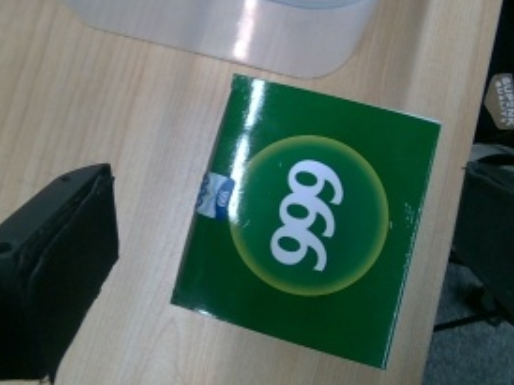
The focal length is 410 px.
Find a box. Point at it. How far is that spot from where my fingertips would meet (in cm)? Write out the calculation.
Where the fingertips would meet: at (278, 186), depth ≈ 11.4 cm
Box: at (297, 252), depth ≈ 13.9 cm
Ahead = object depth − fingertip depth = 13.9 − 11.4 = 2.5 cm
Right of the fingertips ≈ 0.9 cm
Down from the fingertips ≈ 2.4 cm
Straight-line distance = √(ahead² + right² + down²) = √(2.5² + 0.9² + 2.4²) = 3.6 cm
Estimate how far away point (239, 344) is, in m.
0.21
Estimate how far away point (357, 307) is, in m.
0.14
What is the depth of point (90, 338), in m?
0.22
